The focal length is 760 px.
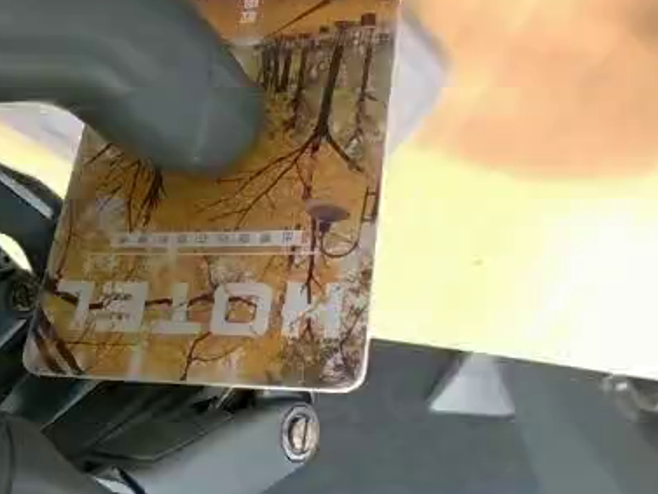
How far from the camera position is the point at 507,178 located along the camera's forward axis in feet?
1.00

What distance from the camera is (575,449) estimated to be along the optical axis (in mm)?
1446

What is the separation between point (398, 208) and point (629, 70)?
0.10 meters

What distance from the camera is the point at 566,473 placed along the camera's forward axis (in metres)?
1.45

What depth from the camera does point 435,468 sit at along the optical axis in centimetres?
191.3

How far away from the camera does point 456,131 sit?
0.916ft

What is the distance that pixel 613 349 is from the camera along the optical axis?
41.5 cm

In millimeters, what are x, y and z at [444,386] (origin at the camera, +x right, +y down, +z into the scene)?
(247, 307, 1687)

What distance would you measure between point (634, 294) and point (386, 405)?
4.371ft

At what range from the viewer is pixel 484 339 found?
1.177 feet

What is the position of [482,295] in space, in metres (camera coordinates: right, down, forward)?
(0.066, 0.022, 0.340)

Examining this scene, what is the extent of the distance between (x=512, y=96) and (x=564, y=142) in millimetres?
38

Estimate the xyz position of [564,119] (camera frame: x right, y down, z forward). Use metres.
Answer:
(0.088, -0.048, 0.298)

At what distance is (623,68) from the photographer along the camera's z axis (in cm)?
29.6

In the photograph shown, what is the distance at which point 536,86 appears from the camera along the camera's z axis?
0.28 meters
